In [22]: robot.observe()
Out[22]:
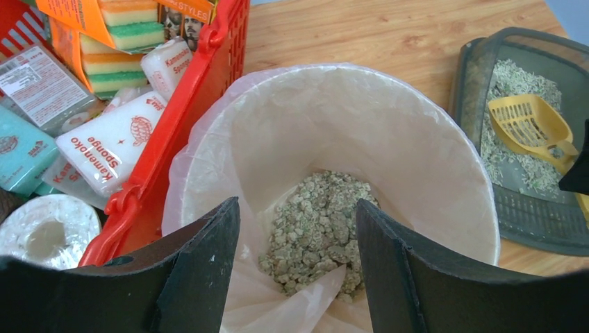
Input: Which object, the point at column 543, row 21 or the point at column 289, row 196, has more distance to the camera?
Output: The point at column 543, row 21
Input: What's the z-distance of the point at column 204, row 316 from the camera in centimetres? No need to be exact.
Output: Roughly 9 cm
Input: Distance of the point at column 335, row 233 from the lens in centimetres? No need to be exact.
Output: Roughly 41 cm
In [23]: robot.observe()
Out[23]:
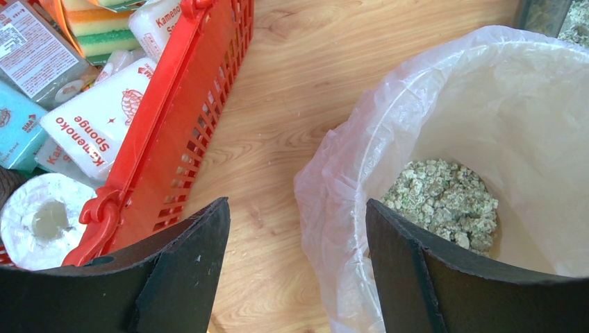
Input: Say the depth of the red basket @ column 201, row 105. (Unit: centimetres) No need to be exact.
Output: Roughly 31 cm
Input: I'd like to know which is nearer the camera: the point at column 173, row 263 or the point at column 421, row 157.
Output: The point at column 173, row 263
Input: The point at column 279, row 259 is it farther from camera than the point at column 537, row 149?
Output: Yes
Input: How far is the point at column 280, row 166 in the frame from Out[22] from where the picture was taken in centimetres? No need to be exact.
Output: Roughly 39 cm
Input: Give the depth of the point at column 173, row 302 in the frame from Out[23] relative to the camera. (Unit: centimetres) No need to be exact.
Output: Roughly 8 cm
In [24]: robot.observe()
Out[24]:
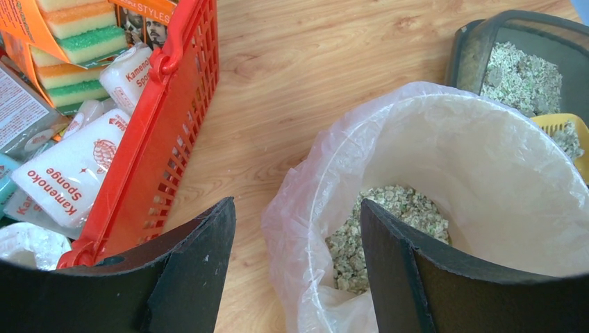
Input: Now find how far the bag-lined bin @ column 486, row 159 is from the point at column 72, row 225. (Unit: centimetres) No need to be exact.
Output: Roughly 39 cm
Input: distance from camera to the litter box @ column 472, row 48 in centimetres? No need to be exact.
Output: Roughly 45 cm
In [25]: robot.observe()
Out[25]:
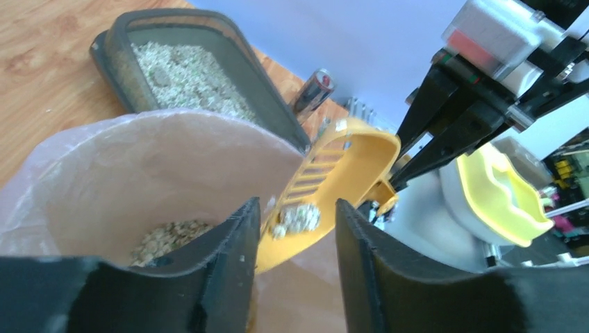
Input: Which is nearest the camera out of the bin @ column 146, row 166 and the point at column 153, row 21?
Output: The bin @ column 146, row 166
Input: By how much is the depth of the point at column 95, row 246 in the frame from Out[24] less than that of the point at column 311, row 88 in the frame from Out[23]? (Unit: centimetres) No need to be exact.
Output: 24 cm
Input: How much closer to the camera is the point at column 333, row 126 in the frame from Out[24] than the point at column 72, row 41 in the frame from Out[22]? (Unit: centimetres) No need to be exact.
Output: 12 cm
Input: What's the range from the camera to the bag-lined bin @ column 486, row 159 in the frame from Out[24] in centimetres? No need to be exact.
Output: Roughly 29 cm
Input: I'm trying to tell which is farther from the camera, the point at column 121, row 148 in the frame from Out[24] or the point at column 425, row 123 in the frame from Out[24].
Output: The point at column 425, row 123 in the frame from Out[24]
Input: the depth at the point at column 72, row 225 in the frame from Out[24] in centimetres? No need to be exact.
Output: Roughly 27 cm
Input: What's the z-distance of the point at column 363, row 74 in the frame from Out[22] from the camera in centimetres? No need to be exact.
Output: Roughly 25 cm
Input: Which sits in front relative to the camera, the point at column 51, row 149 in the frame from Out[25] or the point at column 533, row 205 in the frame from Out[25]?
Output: The point at column 51, row 149 in the frame from Out[25]
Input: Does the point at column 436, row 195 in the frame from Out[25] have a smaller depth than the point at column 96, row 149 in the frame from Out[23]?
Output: No
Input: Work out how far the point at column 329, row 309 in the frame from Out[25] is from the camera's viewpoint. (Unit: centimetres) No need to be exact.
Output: Roughly 25 cm
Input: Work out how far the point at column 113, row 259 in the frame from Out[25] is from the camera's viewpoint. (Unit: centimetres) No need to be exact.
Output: Roughly 34 cm
